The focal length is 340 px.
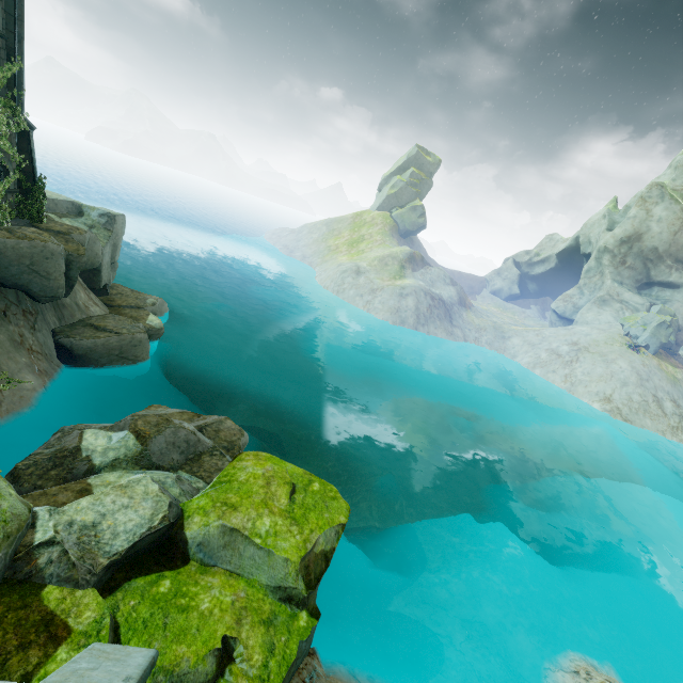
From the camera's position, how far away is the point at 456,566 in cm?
1348

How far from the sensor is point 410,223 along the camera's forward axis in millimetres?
63625

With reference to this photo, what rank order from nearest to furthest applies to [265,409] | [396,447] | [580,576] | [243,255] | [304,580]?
1. [304,580]
2. [580,576]
3. [265,409]
4. [396,447]
5. [243,255]

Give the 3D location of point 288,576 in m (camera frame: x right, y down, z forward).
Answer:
(-1.11, 4.95, 7.18)

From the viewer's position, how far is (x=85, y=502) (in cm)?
693

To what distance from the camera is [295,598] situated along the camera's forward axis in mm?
7152

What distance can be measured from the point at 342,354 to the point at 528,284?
51068 millimetres

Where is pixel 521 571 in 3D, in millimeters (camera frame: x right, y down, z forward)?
(6923, 8855, 13148)

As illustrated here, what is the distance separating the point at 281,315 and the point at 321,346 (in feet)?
31.3

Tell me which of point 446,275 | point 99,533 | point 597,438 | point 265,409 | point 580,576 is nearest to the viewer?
point 99,533

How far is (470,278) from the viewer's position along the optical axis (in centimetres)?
7231

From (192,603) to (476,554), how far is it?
39.6 ft

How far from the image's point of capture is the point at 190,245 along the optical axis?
60125 mm

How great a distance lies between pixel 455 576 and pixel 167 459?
36.3ft

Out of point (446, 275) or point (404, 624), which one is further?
point (446, 275)

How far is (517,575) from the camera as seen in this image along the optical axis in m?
12.9

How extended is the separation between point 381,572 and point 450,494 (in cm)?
1313

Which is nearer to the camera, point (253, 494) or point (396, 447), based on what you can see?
point (253, 494)

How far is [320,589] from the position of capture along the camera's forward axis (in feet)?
35.6

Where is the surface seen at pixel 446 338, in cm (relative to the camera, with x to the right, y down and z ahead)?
(1292, -33, 4197)

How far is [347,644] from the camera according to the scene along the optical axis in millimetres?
9227

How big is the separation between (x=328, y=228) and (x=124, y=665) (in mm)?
66574

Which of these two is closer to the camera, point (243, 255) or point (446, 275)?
point (446, 275)
